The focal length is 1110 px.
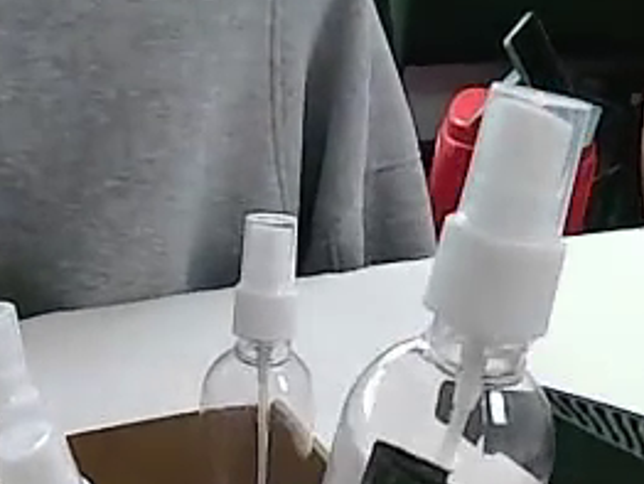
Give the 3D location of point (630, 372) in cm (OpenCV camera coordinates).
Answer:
(17.1, 7.2, 61.0)

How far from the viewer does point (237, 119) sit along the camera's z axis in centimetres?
63.8

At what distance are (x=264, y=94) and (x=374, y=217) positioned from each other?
0.479 feet

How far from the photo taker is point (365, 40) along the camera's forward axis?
26.93 inches

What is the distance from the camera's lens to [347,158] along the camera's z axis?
27.95 inches

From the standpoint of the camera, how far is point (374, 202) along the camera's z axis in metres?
0.749

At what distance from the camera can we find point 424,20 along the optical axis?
8.280 ft

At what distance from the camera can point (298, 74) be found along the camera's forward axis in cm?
65.6

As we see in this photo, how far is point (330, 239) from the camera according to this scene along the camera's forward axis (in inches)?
28.63

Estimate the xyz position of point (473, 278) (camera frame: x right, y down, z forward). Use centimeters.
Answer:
(3.3, 0.8, 24.2)

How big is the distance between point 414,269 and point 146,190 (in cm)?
18.1

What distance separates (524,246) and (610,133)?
2.227 meters

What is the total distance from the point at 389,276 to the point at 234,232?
10.1 centimetres

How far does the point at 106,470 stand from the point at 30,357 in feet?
0.486

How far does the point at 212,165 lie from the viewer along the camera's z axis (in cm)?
64.3

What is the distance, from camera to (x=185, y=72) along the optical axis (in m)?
0.607

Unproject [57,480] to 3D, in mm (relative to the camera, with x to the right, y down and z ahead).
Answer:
(-68, 61, 284)

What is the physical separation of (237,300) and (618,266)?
40.7 cm
